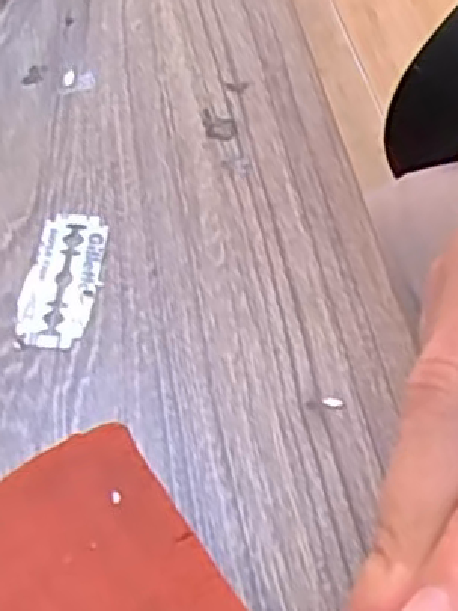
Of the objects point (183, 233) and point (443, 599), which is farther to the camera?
point (183, 233)

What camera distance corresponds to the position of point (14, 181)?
28.2 centimetres

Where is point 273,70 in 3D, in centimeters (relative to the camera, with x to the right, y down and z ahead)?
(1.4, -7.5, 29.9)

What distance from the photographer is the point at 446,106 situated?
18.50 inches

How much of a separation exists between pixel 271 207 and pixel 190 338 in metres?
0.047

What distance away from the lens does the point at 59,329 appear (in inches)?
10.09

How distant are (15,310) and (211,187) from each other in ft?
0.217

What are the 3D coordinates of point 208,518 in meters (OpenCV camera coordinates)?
(-0.005, 0.050, 0.229)

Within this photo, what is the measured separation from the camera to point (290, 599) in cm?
21.9

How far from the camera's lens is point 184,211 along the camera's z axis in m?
0.273

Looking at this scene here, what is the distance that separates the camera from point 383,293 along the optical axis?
0.257 meters

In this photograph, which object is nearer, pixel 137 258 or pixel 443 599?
pixel 443 599

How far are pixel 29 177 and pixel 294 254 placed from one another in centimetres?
8.4

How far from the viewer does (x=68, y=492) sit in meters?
0.190

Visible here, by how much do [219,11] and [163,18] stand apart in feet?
0.061

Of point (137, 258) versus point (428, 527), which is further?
point (137, 258)

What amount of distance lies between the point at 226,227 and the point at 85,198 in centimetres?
4.3

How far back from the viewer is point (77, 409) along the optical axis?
9.65 inches

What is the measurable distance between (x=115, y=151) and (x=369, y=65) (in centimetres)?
110.7

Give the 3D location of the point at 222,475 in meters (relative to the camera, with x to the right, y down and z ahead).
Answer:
(-0.002, 0.041, 0.235)

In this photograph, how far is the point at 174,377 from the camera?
0.248 m
